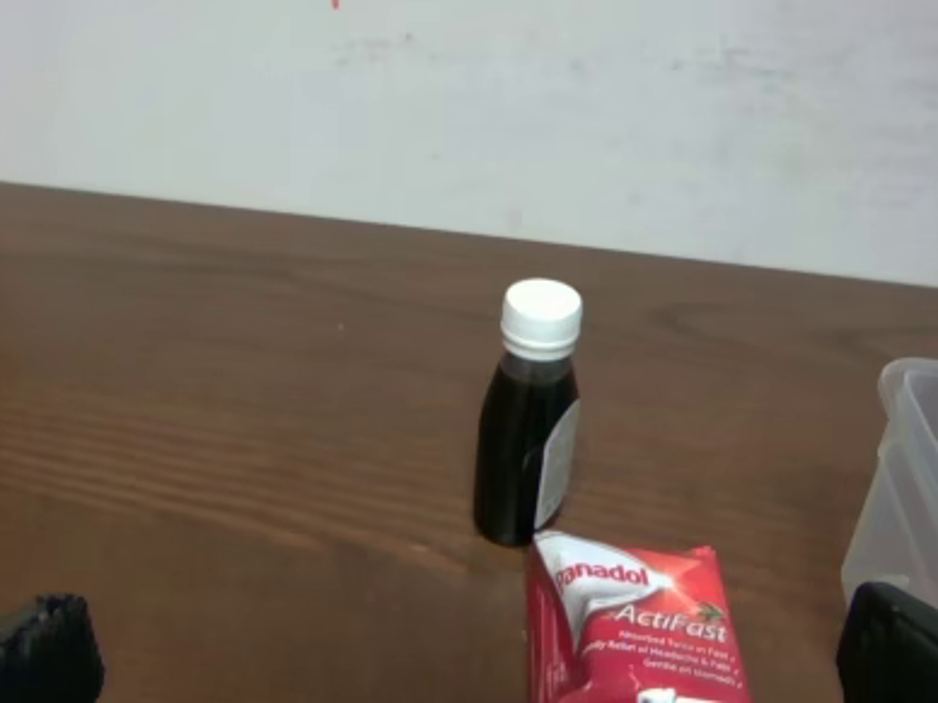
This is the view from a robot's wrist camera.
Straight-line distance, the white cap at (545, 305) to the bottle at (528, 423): 5 centimetres.
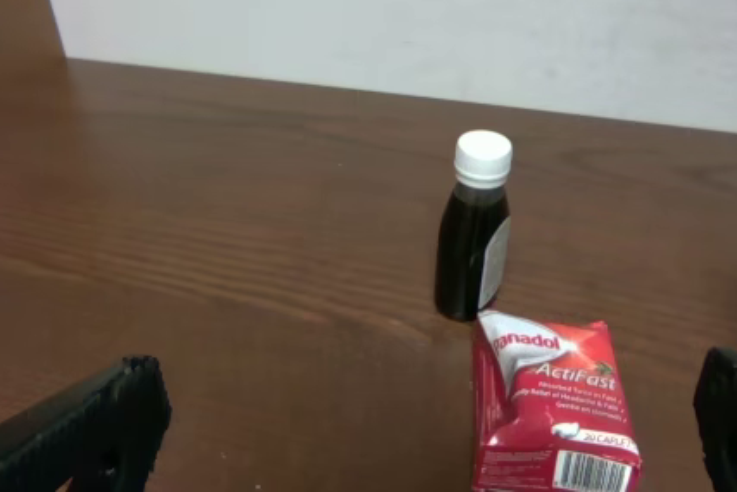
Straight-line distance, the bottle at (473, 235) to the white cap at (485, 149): 5 centimetres.
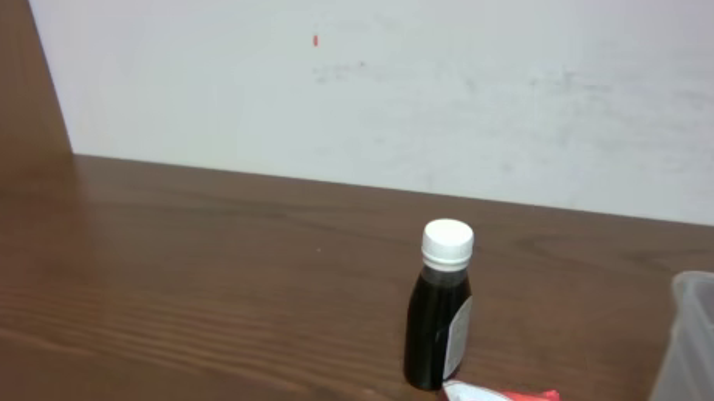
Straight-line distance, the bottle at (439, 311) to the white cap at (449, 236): 5 centimetres.
